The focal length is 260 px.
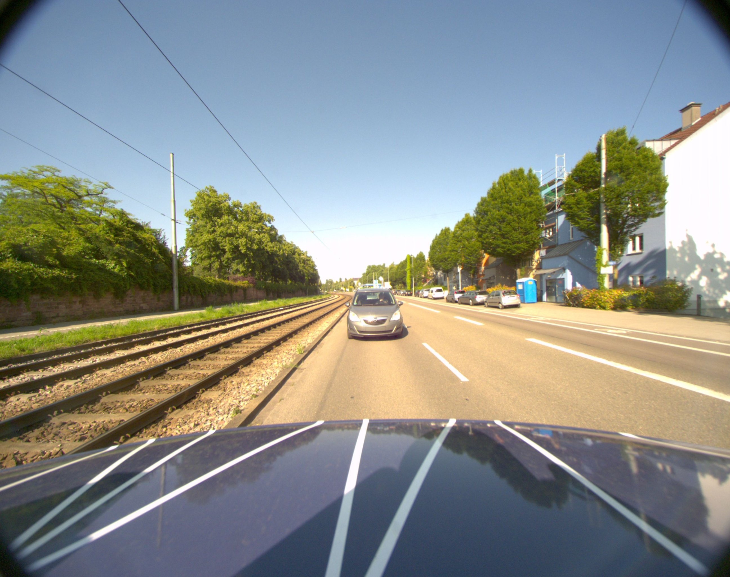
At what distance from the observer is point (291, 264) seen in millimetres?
57285

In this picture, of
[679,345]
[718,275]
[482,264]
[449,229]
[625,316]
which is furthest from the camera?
[449,229]

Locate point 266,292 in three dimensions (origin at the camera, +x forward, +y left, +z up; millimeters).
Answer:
(39944, 15652, -250)

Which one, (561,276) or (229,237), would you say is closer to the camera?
(561,276)

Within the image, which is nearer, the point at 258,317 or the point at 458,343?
the point at 458,343

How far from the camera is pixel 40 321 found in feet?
36.6

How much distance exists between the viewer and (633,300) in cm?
1515

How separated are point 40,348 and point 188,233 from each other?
39.1m

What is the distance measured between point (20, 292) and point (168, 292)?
823 cm

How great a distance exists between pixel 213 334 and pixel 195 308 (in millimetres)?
13577

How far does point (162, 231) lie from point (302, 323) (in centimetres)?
3102

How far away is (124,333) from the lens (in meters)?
9.20

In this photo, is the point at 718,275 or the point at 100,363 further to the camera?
the point at 718,275

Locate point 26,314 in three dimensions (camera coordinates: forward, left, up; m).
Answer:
(10.72, 14.21, -0.95)

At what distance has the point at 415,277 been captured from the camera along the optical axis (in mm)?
66458

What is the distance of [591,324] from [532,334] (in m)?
5.65

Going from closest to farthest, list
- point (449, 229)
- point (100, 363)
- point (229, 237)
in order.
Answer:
point (100, 363), point (229, 237), point (449, 229)

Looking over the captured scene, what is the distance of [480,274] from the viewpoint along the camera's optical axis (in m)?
41.5

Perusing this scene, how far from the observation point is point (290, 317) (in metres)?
16.5

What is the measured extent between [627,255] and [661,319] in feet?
25.2

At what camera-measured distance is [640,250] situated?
679 inches

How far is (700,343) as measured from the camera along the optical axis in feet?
25.2

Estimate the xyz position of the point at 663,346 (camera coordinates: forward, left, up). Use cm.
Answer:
(711, -824, -152)
